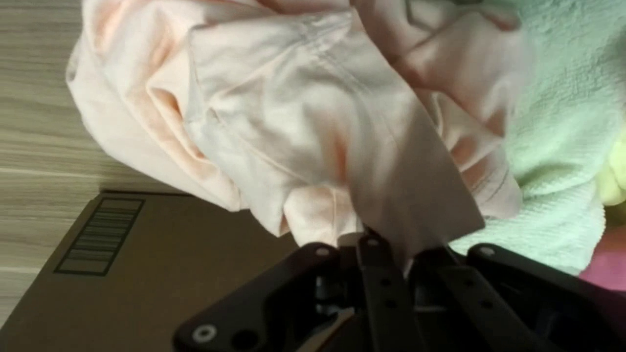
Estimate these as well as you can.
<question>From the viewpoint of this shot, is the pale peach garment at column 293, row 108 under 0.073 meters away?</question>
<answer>No.</answer>
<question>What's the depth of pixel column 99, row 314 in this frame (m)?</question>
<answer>0.237 meters.</answer>
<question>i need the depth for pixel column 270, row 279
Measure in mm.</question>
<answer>105 millimeters.</answer>
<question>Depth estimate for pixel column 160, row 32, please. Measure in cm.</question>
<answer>16.4 centimeters.</answer>
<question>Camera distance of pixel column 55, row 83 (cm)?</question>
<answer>25.5 centimeters.</answer>
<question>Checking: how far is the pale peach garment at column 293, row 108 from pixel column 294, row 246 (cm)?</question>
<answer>15.9 centimeters.</answer>
